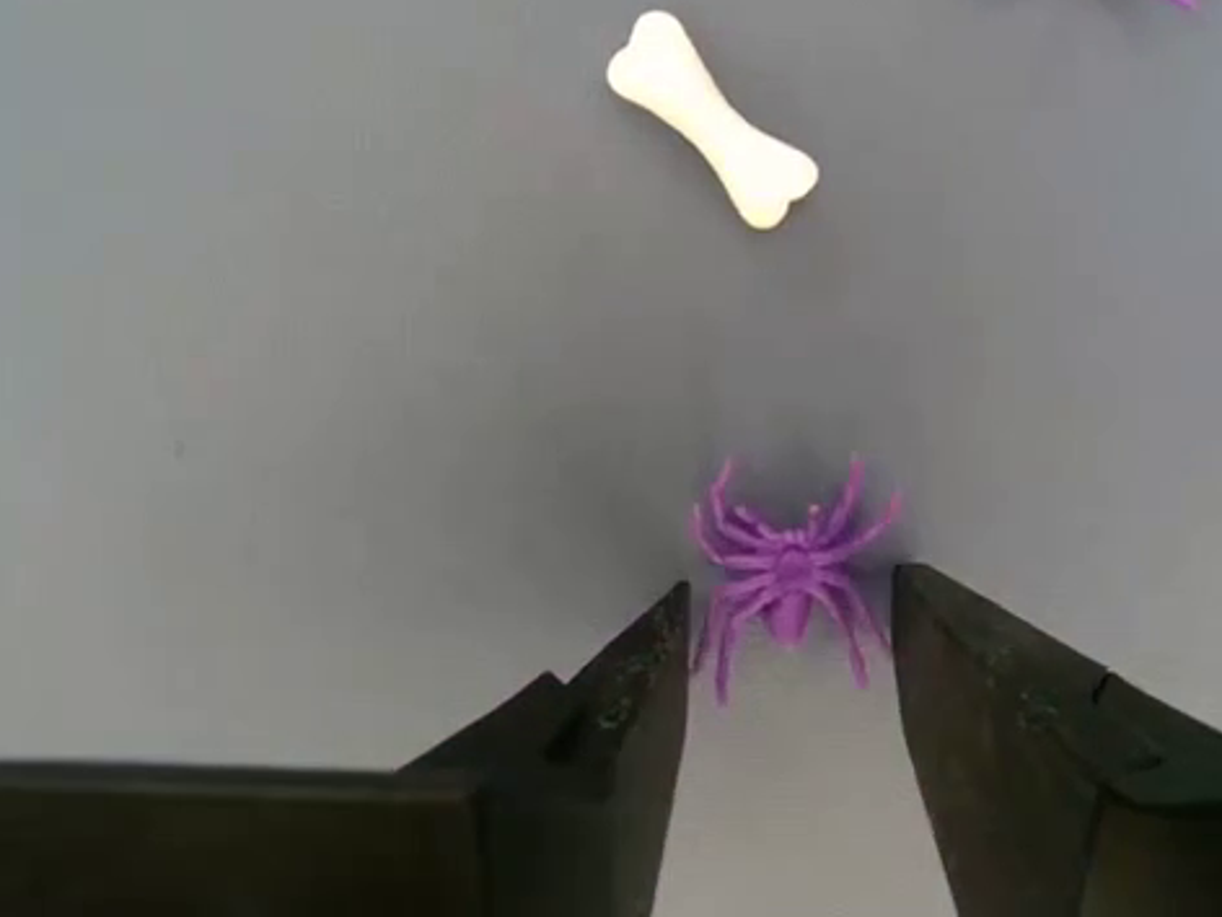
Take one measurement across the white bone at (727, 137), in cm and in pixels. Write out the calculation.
True size: about 2.4 cm
Edge pixels: (629, 39), (794, 204)
Apparent size = sqrt((794 - 629)^2 + (204 - 39)^2) = 233 px
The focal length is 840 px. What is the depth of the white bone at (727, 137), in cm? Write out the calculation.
Distance from the camera = focal length * true size / apparent size = 840 * 2.4 / 233 = 8.7 cm
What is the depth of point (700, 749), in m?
0.113
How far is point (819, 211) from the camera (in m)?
0.097
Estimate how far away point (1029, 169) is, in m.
0.098
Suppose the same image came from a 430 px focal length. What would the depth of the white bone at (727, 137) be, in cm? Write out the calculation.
Distance from the camera = focal length * true size / apparent size = 430 * 2.4 / 233 = 4.4 cm
